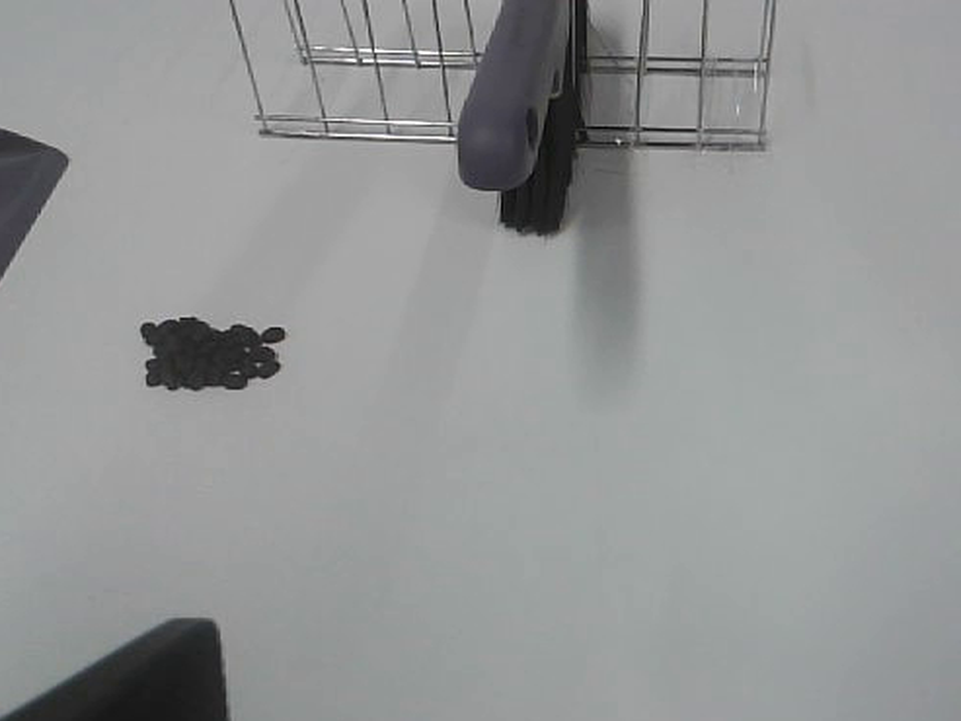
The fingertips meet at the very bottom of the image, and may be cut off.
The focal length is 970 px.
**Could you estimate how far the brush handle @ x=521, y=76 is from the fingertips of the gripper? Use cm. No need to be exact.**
30 cm

